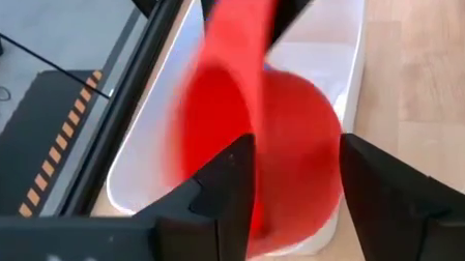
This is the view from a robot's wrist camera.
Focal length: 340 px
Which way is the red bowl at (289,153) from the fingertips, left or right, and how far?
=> Left: 0.3 cm
